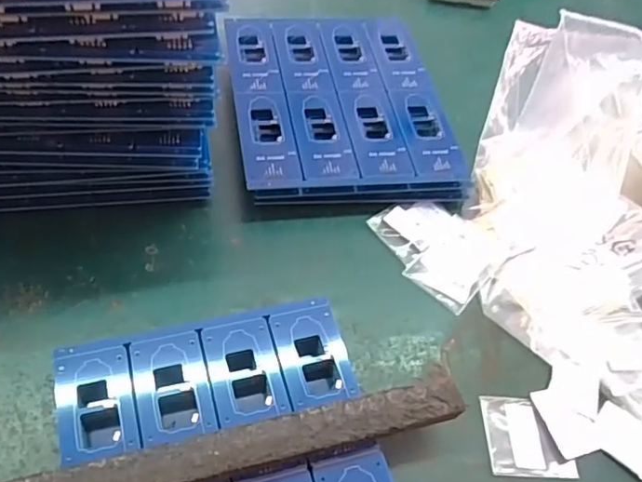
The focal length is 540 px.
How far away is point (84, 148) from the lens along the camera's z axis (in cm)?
32.5

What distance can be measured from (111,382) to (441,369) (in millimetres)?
199

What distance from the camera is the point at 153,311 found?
0.33 metres

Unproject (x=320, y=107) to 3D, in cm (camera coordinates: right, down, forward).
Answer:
(-0.1, -10.1, 42.8)

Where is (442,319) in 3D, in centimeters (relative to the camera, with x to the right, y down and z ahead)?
(7.9, 5.3, 36.4)

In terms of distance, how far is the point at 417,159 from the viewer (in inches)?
16.16

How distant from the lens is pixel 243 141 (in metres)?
0.40

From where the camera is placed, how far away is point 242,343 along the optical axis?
311 millimetres

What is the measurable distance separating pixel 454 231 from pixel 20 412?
0.30m

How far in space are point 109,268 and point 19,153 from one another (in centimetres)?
8.7

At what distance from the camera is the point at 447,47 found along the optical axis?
55.8 cm

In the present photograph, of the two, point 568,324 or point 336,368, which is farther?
point 568,324

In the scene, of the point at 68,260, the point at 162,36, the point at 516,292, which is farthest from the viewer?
the point at 516,292

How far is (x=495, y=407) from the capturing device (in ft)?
1.10

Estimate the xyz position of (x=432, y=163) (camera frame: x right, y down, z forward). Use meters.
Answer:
(0.080, -0.056, 0.411)

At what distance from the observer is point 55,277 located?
0.33m

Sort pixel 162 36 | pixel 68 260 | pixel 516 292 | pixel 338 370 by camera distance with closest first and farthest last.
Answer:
pixel 162 36
pixel 338 370
pixel 68 260
pixel 516 292

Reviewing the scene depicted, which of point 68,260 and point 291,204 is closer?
point 68,260

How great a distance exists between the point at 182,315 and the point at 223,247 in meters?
0.06

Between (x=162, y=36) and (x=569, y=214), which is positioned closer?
(x=162, y=36)

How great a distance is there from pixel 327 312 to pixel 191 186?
0.439 ft

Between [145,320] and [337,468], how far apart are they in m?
0.14

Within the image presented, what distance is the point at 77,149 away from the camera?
1.060ft
